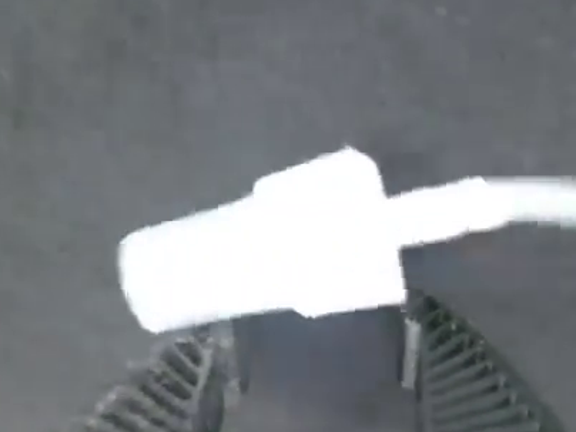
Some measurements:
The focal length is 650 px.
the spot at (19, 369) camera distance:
12.8 cm
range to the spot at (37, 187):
11.4 cm
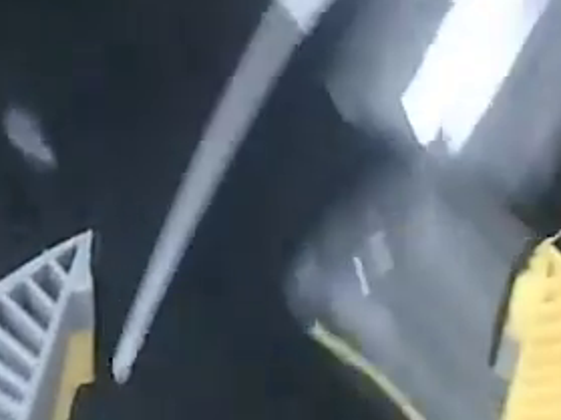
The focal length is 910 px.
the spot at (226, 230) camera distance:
20.0 cm
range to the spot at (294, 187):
19.9 cm
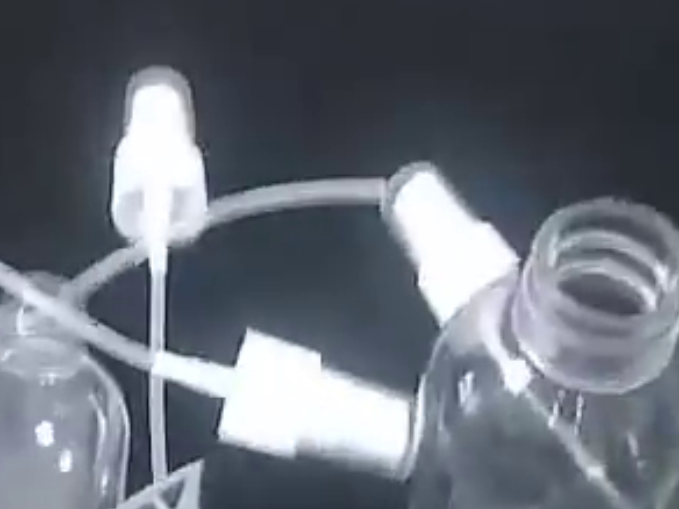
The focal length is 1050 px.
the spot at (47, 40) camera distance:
35.0 cm
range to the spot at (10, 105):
33.1 cm
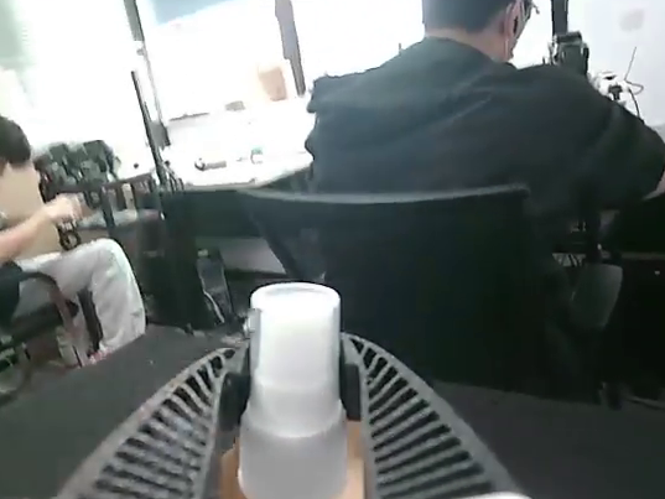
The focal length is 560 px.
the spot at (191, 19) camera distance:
256.8 cm
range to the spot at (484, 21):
78.8 cm
